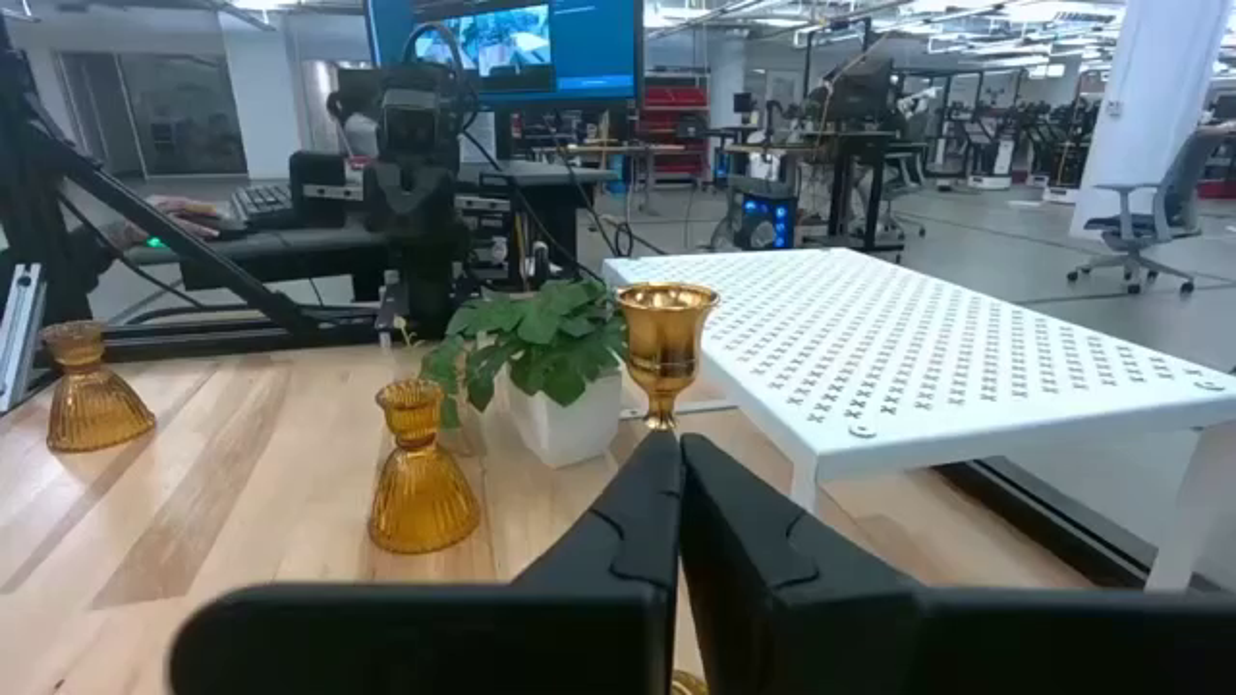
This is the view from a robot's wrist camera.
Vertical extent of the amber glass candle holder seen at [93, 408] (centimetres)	9
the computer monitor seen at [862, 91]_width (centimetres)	36
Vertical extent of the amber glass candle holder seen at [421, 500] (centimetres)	9
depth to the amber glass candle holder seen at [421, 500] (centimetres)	38
